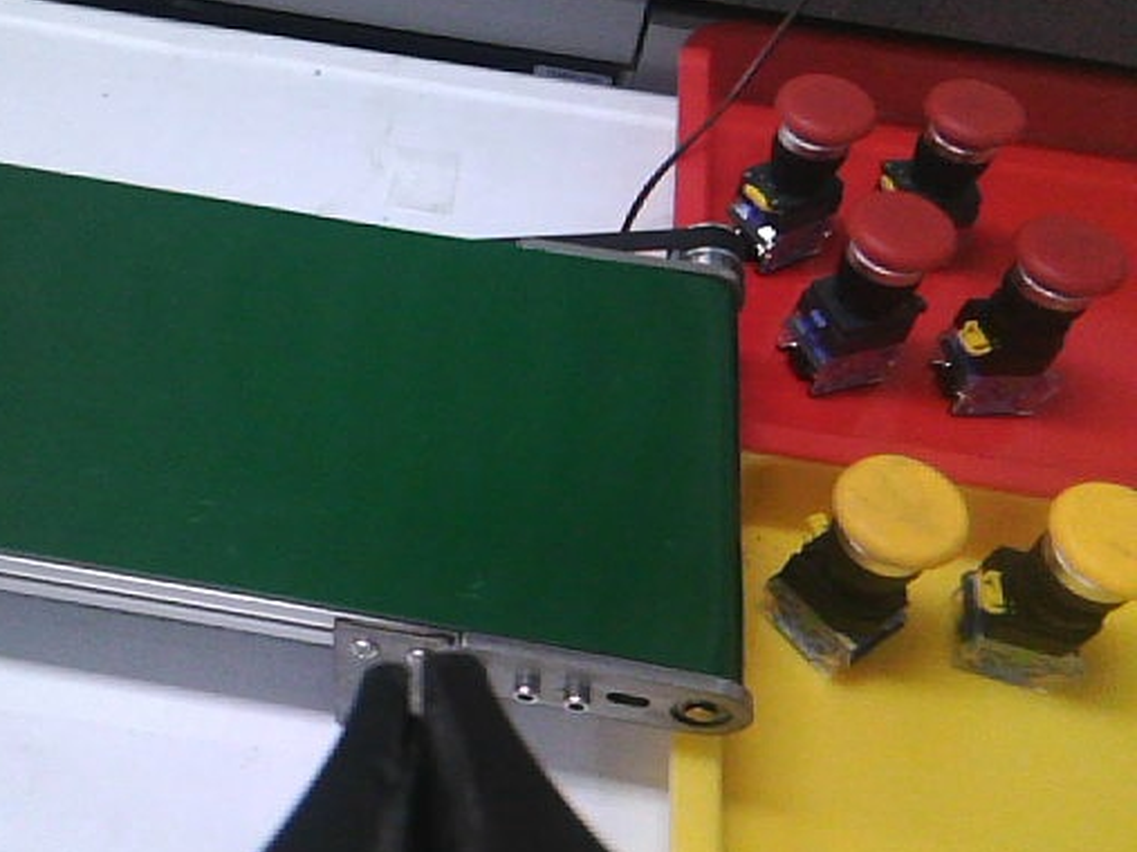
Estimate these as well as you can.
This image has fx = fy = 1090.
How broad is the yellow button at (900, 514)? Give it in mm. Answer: 37 mm
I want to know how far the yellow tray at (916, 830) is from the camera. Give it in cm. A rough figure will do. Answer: 34 cm
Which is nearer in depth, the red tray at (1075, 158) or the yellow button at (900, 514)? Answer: the yellow button
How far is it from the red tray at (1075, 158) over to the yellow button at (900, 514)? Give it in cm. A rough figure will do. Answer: 32 cm
